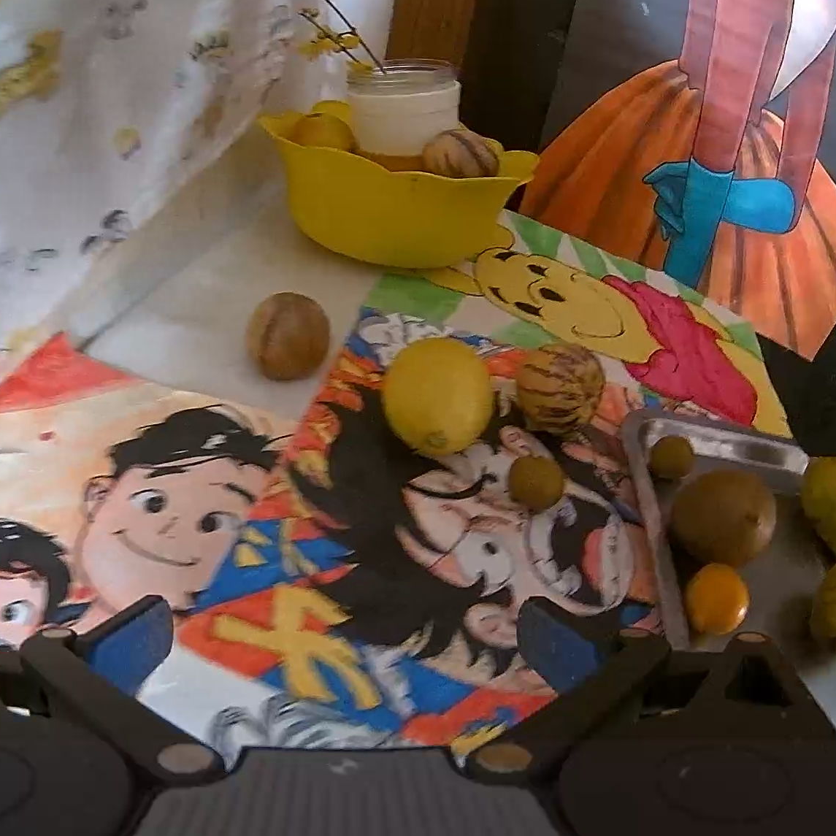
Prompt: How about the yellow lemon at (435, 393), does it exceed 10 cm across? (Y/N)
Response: N

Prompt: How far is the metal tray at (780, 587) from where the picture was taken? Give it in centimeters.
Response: 23.3

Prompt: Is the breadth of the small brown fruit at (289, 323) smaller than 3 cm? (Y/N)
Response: N

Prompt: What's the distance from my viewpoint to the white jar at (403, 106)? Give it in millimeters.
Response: 302

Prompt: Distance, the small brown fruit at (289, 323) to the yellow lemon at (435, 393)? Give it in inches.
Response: 3.5

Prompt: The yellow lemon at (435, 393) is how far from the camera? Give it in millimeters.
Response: 244

